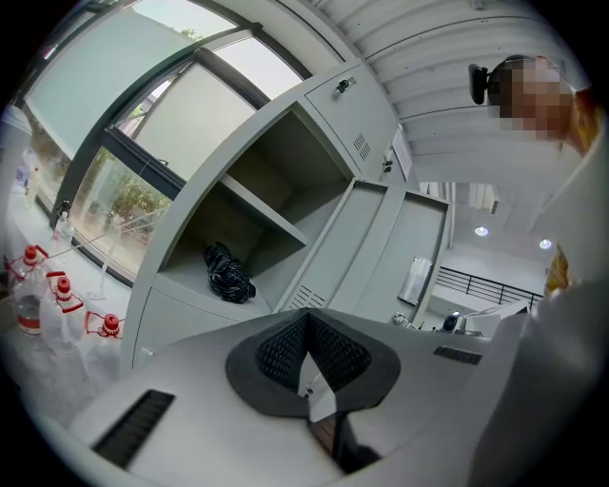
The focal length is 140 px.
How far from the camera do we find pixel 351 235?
0.33 meters

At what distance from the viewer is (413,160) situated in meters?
1.43

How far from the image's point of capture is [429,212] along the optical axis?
10.40 inches

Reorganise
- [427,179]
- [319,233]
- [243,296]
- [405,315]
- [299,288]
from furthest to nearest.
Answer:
[427,179]
[319,233]
[299,288]
[243,296]
[405,315]

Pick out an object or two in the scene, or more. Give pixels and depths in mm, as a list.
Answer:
- open locker (284,162): 514 mm

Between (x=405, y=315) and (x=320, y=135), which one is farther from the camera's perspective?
(x=320, y=135)

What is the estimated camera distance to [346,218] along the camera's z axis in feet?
1.16

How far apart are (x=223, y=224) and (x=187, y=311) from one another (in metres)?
0.44

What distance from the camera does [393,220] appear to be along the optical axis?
0.928ft

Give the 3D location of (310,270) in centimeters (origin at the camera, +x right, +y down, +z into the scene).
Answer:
(1.3, 7.0, 33.6)

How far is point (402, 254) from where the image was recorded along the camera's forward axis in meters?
0.26

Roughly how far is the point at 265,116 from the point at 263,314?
1.349ft

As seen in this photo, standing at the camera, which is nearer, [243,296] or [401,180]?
[243,296]

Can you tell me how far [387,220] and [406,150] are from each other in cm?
59.7

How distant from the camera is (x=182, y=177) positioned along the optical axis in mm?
694

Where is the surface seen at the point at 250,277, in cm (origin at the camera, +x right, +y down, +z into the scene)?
(-21.3, 14.2, 53.4)

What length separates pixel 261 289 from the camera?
1.439 ft

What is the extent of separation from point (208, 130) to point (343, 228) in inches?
42.59
